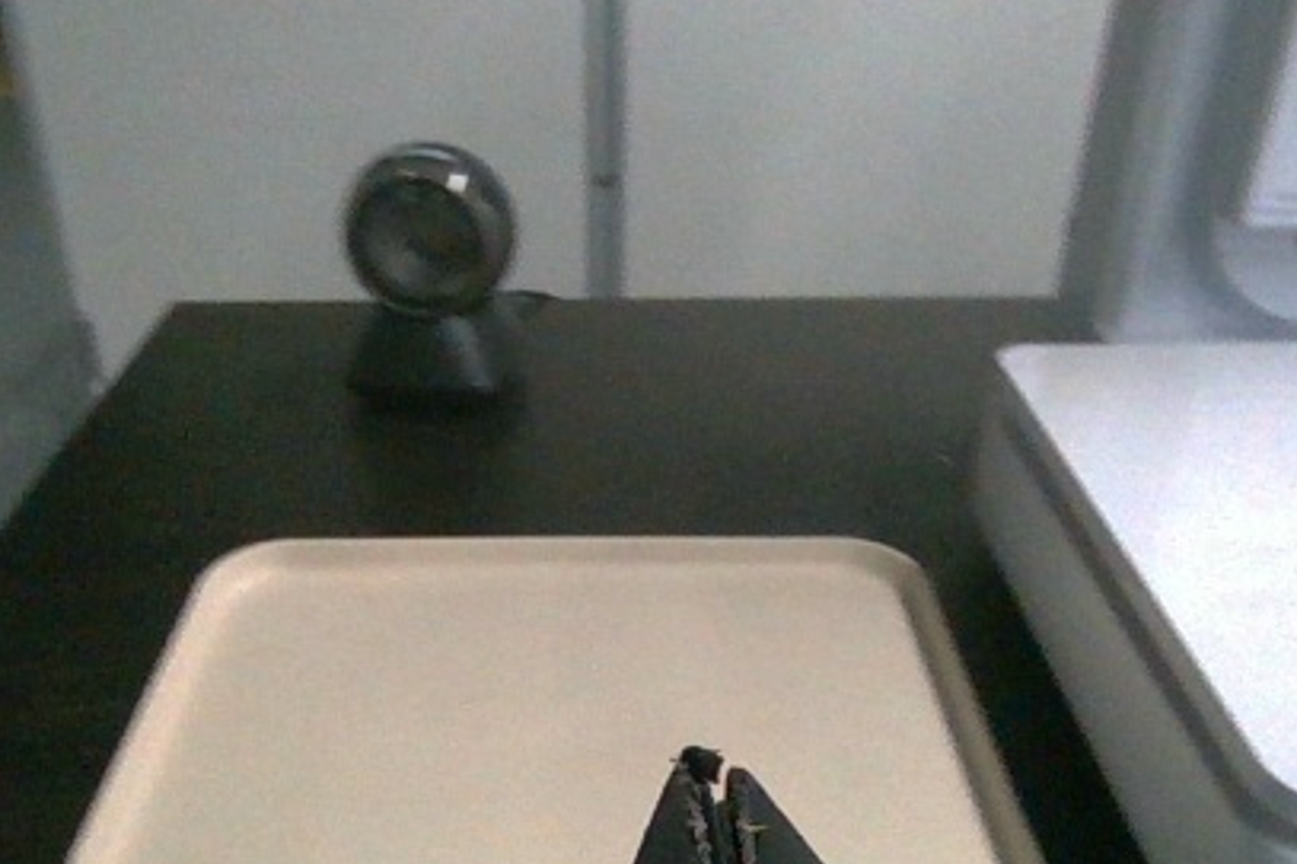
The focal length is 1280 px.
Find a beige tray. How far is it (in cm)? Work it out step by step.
Position in the image: (403, 741)
Opposite edges: (123, 742), (993, 746)
Apparent size = √((993 - 123)² + (746 - 742)²) = 870 px
Real size ≈ 30.3 cm
Distance from the camera = focal length · real size / apparent size = 1280 · 30.3 / 870 = 44.6 cm
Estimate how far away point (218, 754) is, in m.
0.461
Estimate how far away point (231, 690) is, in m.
0.492
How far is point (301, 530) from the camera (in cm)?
59.4
